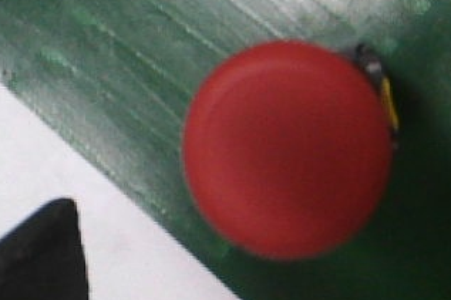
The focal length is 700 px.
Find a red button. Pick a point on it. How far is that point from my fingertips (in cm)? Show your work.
Where the fingertips would meet: pixel (322, 244), depth ~ 11.7 cm
Red button: pixel (286, 134), depth ~ 12.2 cm
Forward = object depth - fingertip depth = 12.2 - 11.7 = 0.5 cm
Right of the fingertips ~ -0.6 cm
Down from the fingertips ~ -1.8 cm
Straight-line distance = sqrt(forward**2 + right**2 + down**2) = sqrt(0.5**2 + (-0.6)**2 + (-1.8)**2) = 2.0 cm
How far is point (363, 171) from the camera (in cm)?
12.2
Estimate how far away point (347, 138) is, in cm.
12.2
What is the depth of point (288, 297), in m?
0.195
